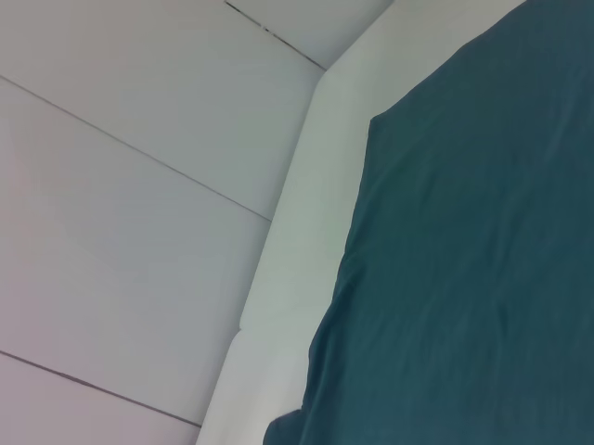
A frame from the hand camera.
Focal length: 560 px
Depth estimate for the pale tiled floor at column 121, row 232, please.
roughly 90.5cm
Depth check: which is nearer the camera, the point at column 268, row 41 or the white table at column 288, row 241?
the white table at column 288, row 241
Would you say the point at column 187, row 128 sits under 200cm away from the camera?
yep
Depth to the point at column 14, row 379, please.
roughly 77.3cm
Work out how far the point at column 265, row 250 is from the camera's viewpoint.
roughly 98.3cm
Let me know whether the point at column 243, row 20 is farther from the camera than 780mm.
yep
